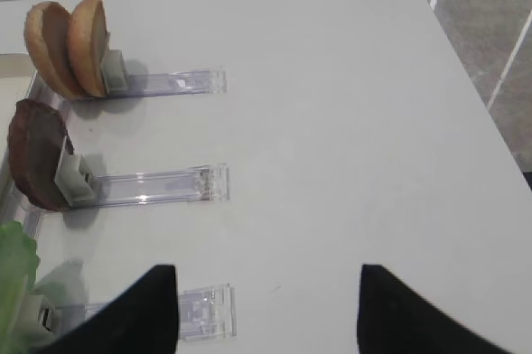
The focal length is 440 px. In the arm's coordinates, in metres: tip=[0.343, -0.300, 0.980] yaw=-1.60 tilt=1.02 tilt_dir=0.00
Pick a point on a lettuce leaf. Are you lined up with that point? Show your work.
Lettuce leaf: pixel (4, 289)
Going straight down, the gripper lands: below the picture
Gap right in the picture ≈ -0.172 m
Gap up in the picture ≈ 0.072 m
Picture right, in the arm's axes = (cos(yaw), sin(yaw)) = (cos(-1.60), sin(-1.60)) = (-0.029, -1.000)
Picture up, in the arm's axes = (-sin(yaw), cos(yaw)) = (1.000, -0.029)
Move = gap right · picture right + gap up · picture up = -0.172 · (-0.029, -1.000) + 0.072 · (1.000, -0.029) = (0.077, 0.170) m
New position = tip + move = (0.343, -0.300) + (0.077, 0.170) = (0.420, -0.130) m
Length of the move = √(0.077² + 0.170²) = 0.187 m
Lined up (within 0.02 m)? 0.187 ≥ 0.02, so no
